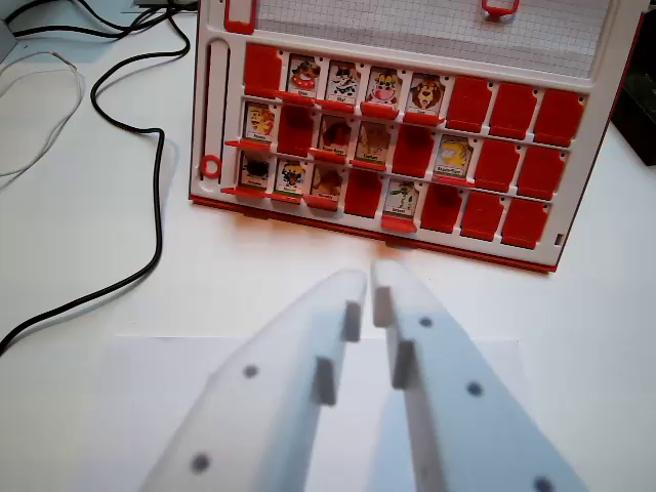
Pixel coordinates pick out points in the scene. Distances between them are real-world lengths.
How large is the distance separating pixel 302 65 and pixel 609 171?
1.021 feet

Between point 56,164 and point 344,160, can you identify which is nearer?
point 344,160

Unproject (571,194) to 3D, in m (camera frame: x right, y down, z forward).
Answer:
(0.177, -0.031, 0.264)

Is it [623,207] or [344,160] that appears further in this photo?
[623,207]

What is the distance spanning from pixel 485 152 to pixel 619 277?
0.155 m

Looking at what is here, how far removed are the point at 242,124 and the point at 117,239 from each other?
0.142 m

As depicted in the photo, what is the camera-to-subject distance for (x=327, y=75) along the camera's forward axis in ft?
0.888

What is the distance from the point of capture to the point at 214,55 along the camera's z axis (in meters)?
0.276

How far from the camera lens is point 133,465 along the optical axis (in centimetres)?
21.2

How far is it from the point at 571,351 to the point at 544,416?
54 mm

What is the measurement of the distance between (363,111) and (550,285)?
202 millimetres

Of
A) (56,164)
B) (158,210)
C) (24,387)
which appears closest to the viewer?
(24,387)

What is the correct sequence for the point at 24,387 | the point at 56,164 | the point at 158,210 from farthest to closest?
the point at 56,164 → the point at 158,210 → the point at 24,387

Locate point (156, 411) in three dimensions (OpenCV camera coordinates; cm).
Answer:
(-11.3, 11.4, 23.0)

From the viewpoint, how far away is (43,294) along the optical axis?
0.885ft

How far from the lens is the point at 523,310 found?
272mm

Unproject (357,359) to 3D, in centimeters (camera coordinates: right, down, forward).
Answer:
(1.8, 8.7, 25.0)

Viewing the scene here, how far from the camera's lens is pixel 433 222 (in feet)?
0.937

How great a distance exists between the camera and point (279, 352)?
72mm

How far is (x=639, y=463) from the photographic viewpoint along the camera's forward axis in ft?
0.715

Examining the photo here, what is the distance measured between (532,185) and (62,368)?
0.359 meters

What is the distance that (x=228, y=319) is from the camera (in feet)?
0.866
